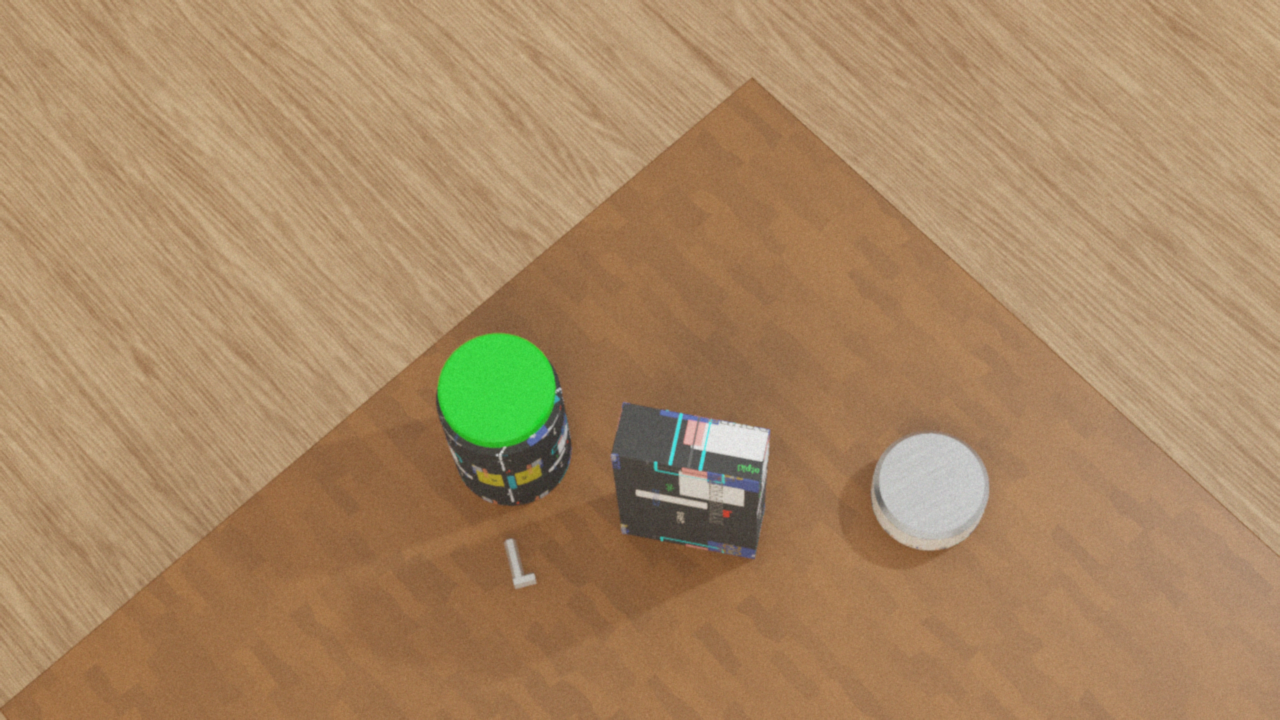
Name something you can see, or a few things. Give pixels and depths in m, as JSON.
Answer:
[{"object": "jar", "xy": [504, 419], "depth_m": 1.442}, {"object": "box", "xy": [690, 479], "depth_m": 1.402}]

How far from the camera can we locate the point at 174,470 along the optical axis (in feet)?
8.17

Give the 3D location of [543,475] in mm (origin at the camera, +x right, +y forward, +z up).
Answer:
(-71, 1521, -85)

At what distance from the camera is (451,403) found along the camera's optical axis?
1.45 meters

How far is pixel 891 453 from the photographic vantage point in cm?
153.2

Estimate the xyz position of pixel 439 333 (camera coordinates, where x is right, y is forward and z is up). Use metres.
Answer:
(-0.247, 2.545, 0.033)

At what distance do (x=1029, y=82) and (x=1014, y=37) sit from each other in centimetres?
6.8

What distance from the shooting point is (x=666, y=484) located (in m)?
1.42

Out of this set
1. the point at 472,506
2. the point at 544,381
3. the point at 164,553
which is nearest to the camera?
the point at 544,381

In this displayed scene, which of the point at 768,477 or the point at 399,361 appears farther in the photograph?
the point at 399,361

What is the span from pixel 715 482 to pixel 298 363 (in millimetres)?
1235

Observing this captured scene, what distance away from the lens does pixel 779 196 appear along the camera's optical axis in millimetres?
1655

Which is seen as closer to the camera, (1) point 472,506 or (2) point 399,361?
(1) point 472,506

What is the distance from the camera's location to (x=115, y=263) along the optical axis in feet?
8.52

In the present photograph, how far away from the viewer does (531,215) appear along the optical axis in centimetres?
260.2

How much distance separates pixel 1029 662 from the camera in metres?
1.50

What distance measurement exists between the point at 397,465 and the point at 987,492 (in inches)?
17.51

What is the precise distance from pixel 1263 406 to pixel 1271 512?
13.3 cm
